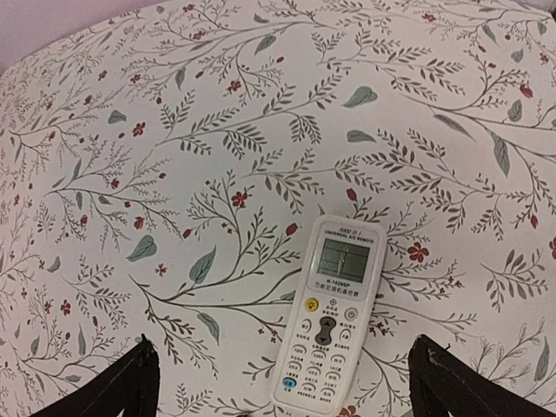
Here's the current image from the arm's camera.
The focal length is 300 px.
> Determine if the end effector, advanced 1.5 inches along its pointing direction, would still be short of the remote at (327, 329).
yes
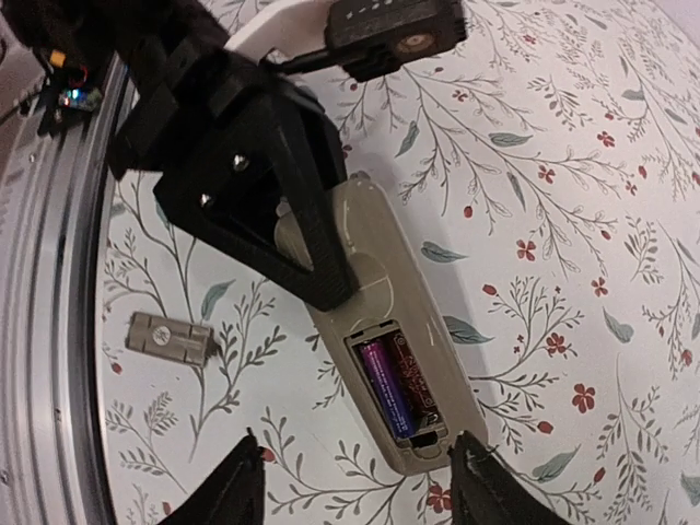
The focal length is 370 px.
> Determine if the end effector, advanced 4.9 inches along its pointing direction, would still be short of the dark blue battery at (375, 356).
no
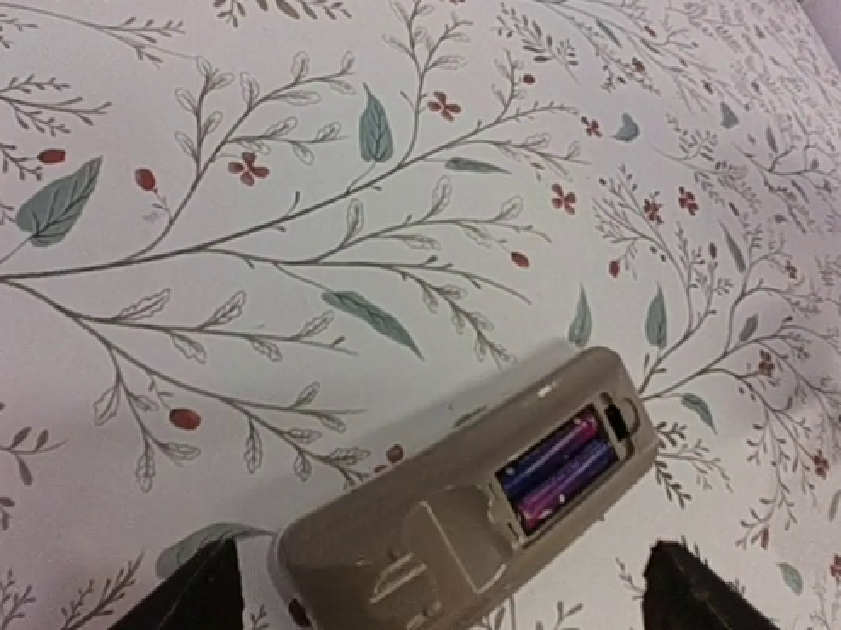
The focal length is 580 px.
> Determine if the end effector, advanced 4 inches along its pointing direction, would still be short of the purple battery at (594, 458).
no
